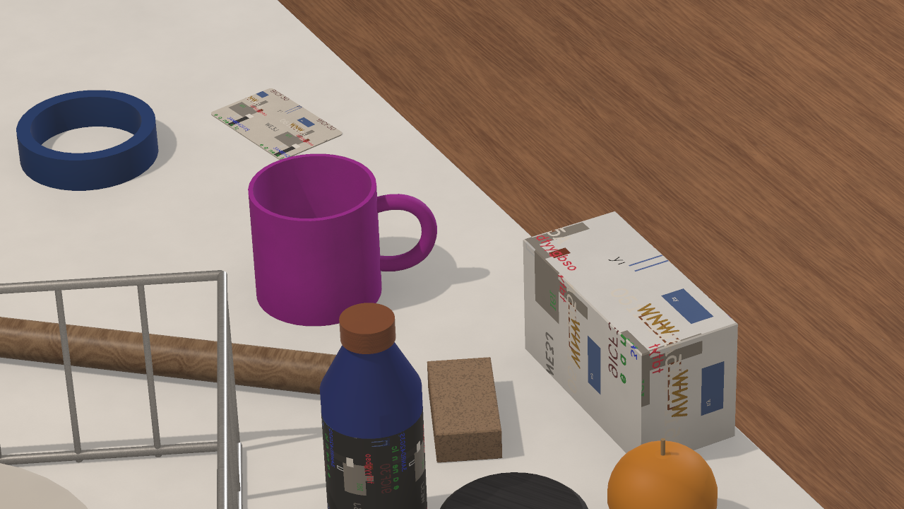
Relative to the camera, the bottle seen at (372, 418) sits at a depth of 1.57 meters.
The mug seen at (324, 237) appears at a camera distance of 1.79 meters.
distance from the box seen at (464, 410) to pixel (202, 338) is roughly 0.20 meters
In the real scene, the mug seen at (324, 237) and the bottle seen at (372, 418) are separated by 0.24 meters, point to point.
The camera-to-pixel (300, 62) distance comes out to 2.11 meters.
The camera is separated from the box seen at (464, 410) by 1.71 meters.
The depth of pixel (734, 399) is 1.70 meters.
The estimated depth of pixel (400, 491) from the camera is 1.60 meters.
